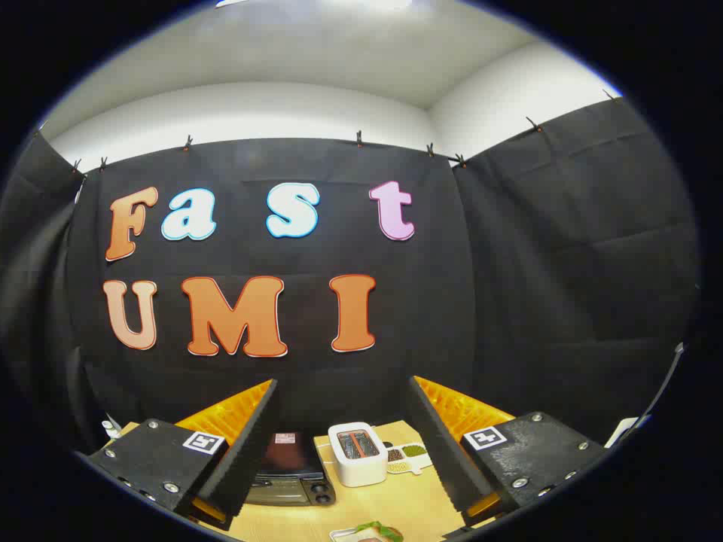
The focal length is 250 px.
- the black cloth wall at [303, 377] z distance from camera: 71.3 centimetres
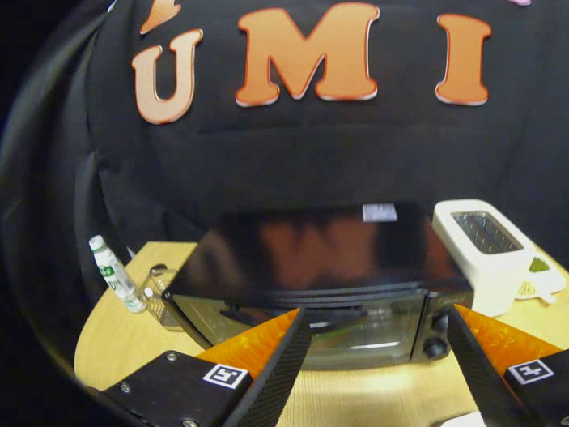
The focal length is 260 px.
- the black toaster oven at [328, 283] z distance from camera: 23.2 centimetres
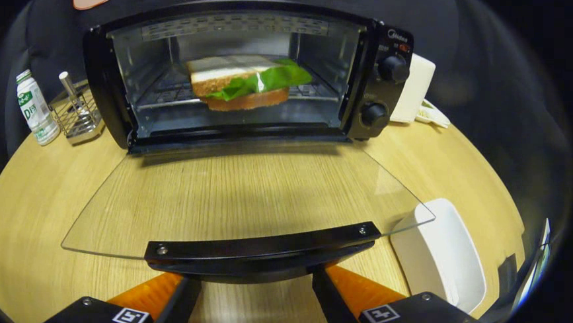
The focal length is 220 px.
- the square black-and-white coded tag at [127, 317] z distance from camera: 4.6 centimetres
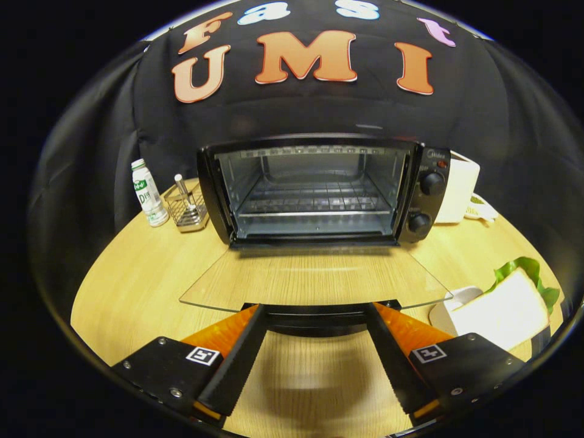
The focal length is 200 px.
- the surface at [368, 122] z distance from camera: 56.7 centimetres
